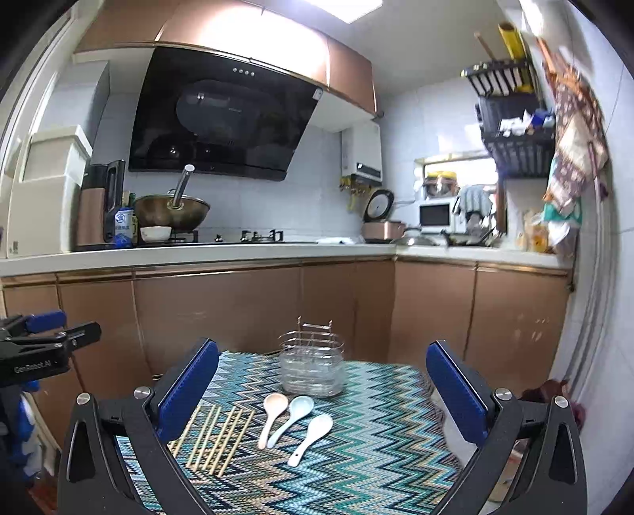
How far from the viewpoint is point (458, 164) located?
1.48 metres

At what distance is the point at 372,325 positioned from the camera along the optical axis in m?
1.18

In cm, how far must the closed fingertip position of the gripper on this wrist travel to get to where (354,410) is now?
42.1

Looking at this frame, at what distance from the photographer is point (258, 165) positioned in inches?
48.02

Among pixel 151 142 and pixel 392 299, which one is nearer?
pixel 151 142

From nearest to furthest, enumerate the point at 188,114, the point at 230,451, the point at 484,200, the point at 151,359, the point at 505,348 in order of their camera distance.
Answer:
the point at 230,451 < the point at 151,359 < the point at 188,114 < the point at 505,348 < the point at 484,200

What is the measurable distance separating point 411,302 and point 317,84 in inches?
48.93

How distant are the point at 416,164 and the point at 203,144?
149.8 centimetres

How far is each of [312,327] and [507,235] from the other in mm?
1293

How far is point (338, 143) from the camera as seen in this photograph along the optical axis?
1.66m

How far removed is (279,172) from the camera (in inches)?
51.69

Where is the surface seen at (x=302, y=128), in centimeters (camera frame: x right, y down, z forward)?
(-11.0, -75.7, 115.8)

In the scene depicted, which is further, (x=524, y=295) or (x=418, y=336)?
(x=418, y=336)

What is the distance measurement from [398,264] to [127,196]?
1.36 metres

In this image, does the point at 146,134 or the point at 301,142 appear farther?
the point at 301,142

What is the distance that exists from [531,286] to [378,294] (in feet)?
2.43

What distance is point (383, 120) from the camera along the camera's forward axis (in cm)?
182.3

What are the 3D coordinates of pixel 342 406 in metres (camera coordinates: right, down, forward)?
(0.042, 0.294, 0.466)

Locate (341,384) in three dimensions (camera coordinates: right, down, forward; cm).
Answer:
(4.3, 26.3, 51.5)

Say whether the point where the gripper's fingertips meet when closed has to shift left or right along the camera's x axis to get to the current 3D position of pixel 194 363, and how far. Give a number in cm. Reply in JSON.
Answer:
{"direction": "left", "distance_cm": 5.6}

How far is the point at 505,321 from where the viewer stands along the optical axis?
0.81m

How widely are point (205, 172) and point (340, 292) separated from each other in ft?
2.93

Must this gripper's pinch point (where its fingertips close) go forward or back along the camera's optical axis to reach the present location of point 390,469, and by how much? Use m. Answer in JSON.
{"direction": "forward", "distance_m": 0.152}

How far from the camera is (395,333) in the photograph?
127.7 centimetres

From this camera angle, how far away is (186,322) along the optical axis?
2.045 feet

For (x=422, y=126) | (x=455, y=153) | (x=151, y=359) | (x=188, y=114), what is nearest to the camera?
(x=151, y=359)

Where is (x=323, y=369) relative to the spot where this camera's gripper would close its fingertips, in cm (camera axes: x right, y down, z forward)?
(0.1, 17.7, 36.3)
